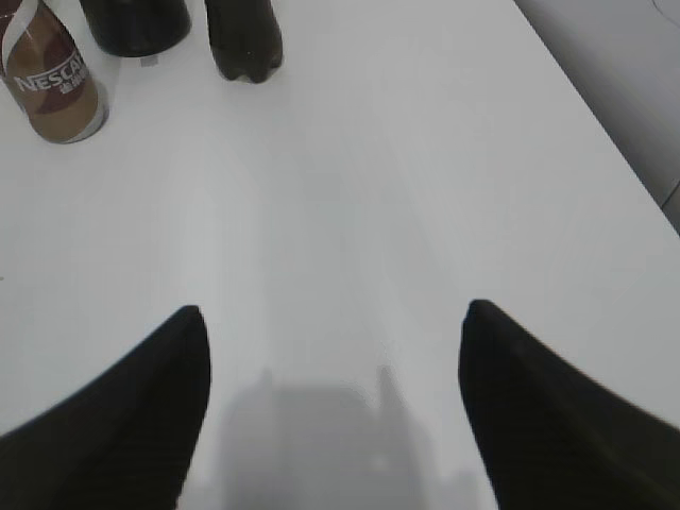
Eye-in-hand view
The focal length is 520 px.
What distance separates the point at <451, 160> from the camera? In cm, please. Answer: Roughly 37.9cm.
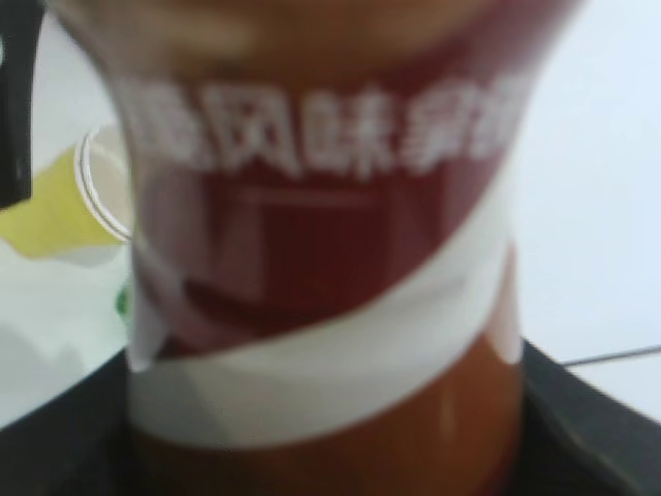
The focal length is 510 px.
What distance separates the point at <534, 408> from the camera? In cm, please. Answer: Roughly 7.4cm.
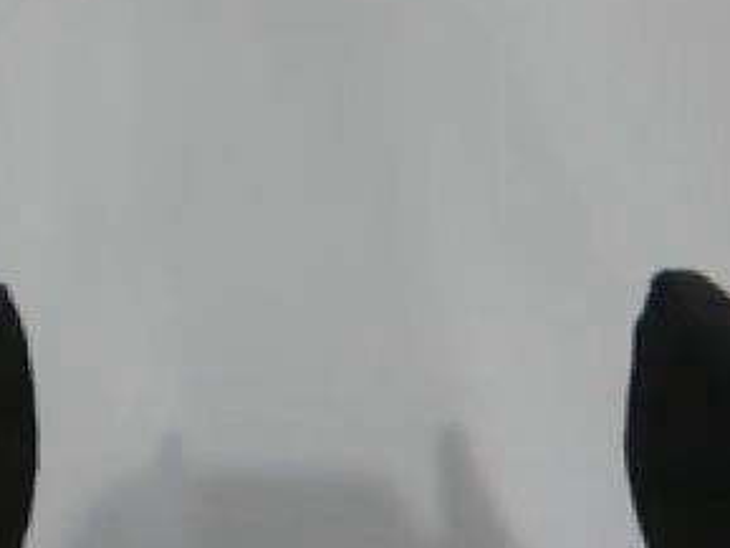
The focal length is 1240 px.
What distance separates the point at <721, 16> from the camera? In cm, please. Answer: Roughly 35.3cm.
